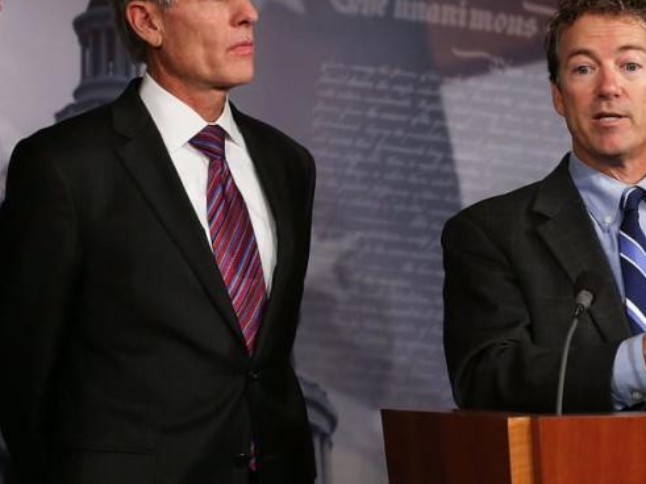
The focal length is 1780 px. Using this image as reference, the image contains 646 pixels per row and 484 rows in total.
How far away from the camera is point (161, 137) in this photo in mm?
3620

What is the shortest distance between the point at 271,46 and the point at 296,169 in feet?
3.99

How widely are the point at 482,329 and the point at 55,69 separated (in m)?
1.94

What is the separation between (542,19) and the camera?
5.15 meters

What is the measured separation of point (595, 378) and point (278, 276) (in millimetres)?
790

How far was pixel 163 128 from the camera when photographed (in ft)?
12.0

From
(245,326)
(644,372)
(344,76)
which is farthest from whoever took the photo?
(344,76)

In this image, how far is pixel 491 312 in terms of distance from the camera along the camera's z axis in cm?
333

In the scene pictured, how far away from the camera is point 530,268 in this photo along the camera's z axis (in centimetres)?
337

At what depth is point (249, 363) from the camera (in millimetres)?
3505

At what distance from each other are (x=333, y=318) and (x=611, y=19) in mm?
1688

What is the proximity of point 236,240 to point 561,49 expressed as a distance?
76 centimetres

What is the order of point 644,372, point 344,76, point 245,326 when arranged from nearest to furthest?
point 644,372 < point 245,326 < point 344,76

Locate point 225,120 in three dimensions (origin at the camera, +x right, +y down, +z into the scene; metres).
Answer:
(-0.20, -0.25, 3.73)

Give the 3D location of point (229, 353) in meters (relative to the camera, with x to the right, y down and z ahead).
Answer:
(-0.18, 0.22, 3.50)

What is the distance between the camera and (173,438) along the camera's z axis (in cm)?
347

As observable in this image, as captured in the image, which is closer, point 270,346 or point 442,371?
point 270,346

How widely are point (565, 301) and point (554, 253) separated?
0.32ft

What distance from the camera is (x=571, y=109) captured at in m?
3.53

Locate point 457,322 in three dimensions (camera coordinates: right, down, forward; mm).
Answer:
(257, 155, 3399)

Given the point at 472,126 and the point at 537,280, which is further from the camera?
the point at 472,126

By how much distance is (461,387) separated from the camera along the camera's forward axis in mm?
3295

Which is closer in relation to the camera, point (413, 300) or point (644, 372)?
point (644, 372)
